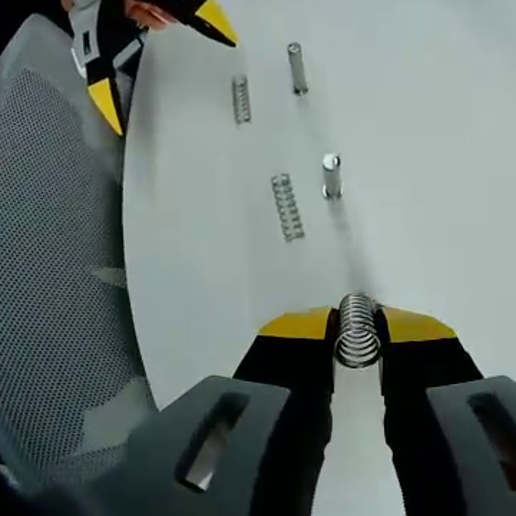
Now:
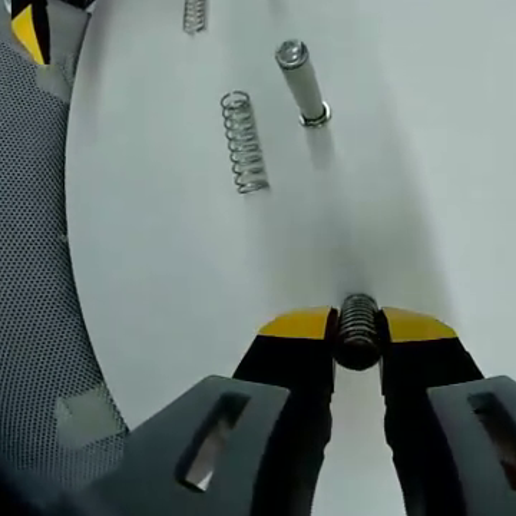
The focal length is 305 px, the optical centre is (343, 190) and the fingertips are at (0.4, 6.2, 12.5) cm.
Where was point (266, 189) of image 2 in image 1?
[302, 238]
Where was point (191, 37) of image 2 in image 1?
[237, 126]
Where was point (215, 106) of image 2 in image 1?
[263, 183]
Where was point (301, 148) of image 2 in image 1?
[325, 212]
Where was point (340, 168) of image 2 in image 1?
[352, 226]
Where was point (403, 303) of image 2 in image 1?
[402, 307]
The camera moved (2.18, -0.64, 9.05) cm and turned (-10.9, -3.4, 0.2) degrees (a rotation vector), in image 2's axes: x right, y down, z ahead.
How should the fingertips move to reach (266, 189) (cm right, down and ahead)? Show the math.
Match in image 1: (302, 238)
Lens distortion: small
Without the rotation = (302, 238) rotated by (10.9, 3.4, -0.2) degrees = (321, 180)
Shift in x = 321 − 266 = 55 px
Pixels from centre = 321 − 343 = -22 px
Depth = (focal length × move right − pixels from centre × move ahead) ÷ shift = (305 × 2.18 − (-22) × 9.05) ÷ 55 = (664.9 − (-199.1)) ÷ 55 = 864 ÷ 55 = 15.7 cm
Right of the camera = (x − centre x) × depth ÷ focal length = (266 − 343) × 15.7 ÷ 305 = -4.0 cm
Down from the camera = (y − centre y) × depth ÷ focal length = (189 − 190) × 15.7 ÷ 305 = -0.1 cm
From the fingertips = (right, down, depth) − fingertips = (-4.0, -0.1, 15.7) − (0.4, 6.2, 12.5) = (-4.4, -6.3, 3.2) cm
Is that point where the fingertips would close? no
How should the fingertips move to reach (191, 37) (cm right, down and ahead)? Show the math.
Match in image 1: (237, 126)
Lens distortion: too large to triangulate
Depth ≈ 17.6 cm
Right of the camera ≈ -10.7 cm
Down from the camera ≈ -10.7 cm
From the fingertips = (right, down, depth) − fingertips = (-10.7, -10.7, 17.6) − (0.4, 6.2, 12.5) = (-11.1, -16.9, 5.1) cm
Is that point where the fingertips would close? no
